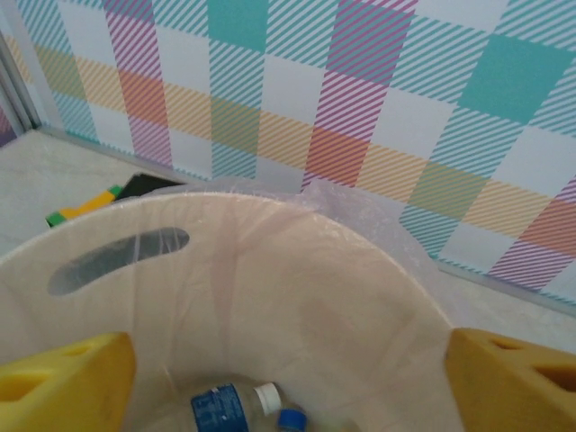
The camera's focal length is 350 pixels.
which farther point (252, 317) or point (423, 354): point (252, 317)
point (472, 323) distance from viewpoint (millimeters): 526
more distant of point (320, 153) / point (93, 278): point (320, 153)
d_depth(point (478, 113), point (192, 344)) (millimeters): 102
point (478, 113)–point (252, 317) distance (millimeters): 375
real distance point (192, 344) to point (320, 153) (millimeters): 350
